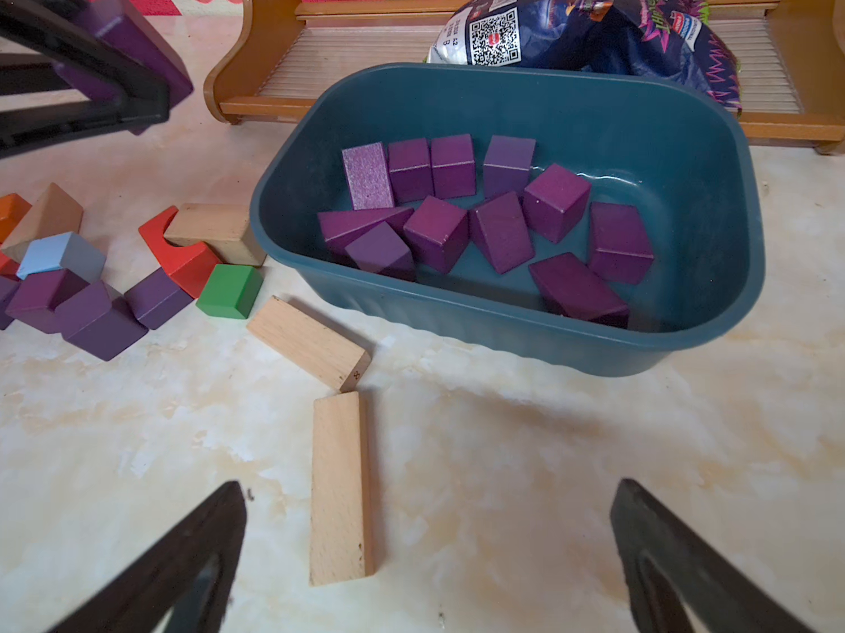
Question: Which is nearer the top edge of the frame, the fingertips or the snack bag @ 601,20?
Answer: The snack bag @ 601,20.

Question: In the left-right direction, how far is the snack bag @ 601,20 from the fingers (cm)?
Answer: 10.9 cm right.

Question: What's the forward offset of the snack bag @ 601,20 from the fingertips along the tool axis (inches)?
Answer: 8.7 in.

